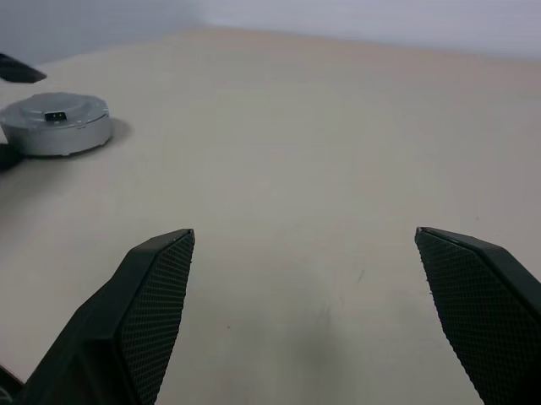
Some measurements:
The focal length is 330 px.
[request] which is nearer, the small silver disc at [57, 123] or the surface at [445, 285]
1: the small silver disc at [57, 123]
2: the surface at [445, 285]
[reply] 2
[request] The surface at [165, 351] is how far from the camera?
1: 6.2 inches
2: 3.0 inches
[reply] 2
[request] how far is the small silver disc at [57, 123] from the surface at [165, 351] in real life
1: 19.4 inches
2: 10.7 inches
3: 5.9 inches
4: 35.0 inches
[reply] 2
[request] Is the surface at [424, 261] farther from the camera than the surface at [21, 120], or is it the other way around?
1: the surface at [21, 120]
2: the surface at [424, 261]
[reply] 1
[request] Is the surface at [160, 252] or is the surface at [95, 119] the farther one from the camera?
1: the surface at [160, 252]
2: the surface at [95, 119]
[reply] 2
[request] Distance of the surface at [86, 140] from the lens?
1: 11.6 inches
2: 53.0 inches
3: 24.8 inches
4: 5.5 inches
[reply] 1
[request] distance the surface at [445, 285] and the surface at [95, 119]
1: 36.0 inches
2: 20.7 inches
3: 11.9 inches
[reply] 3
